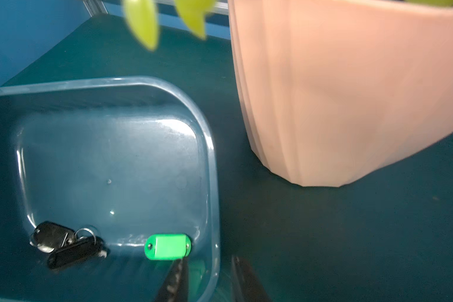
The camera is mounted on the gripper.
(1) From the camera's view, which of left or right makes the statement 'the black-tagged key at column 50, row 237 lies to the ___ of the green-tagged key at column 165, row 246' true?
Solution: left
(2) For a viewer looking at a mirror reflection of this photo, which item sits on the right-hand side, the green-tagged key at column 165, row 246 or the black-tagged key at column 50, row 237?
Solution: the black-tagged key
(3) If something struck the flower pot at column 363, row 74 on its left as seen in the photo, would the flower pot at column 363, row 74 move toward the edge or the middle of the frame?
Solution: the edge
